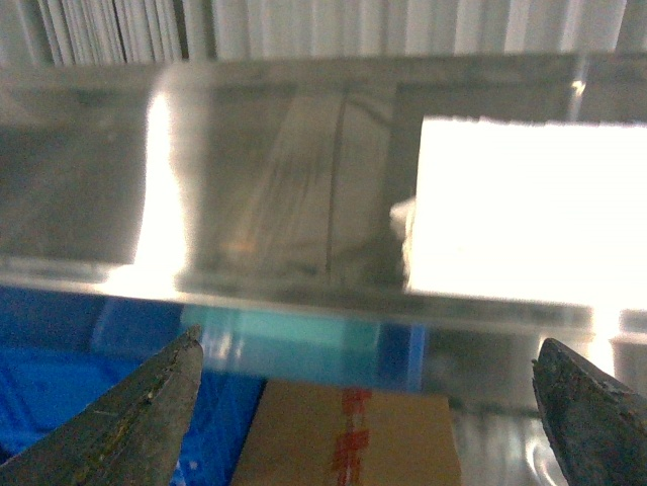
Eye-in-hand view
does the spot at <424, 160> sit further than 100 millimeters away from the lens Answer: Yes
Which is further into the scene, the spot at <443, 275> or the cardboard box at <349, 439>? Answer: Out of the spot at <443, 275> and the cardboard box at <349, 439>, the one further from the camera is the cardboard box at <349, 439>.
Less than 36 millimeters from the camera: is that where the spot at <131, 448> is? Answer: No
